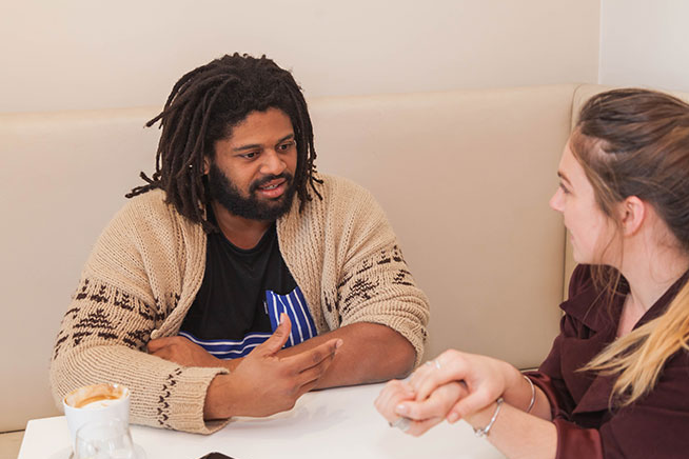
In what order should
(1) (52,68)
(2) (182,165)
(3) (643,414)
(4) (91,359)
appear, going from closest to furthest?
(3) (643,414) < (4) (91,359) < (2) (182,165) < (1) (52,68)

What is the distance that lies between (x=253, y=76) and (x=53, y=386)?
0.63 meters

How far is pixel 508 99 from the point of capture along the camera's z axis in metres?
1.88

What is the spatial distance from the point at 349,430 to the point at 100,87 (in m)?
1.09

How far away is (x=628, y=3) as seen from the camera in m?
2.00

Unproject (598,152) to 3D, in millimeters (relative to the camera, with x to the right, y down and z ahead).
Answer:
(307, -93, 1009)

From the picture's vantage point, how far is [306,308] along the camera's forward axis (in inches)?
62.0

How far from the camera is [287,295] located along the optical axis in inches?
61.9

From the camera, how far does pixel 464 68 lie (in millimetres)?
2064

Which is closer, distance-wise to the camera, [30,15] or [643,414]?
[643,414]

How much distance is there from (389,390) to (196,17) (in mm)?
1168

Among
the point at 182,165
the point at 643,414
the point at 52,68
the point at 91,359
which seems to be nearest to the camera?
the point at 643,414

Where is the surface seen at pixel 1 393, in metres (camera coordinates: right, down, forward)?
(-0.72, 0.34, 1.75)

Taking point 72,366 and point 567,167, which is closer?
point 567,167

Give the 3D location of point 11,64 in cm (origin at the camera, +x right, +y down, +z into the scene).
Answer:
(-72, -35, 180)

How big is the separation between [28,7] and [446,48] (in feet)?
3.13

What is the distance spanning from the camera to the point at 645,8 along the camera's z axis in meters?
1.94

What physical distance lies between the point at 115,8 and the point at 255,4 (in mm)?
307

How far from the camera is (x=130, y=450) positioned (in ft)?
3.31

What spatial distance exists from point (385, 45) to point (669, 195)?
1.15m

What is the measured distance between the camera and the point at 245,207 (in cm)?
151

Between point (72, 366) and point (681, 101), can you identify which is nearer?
point (681, 101)

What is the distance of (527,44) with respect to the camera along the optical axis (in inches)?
82.6
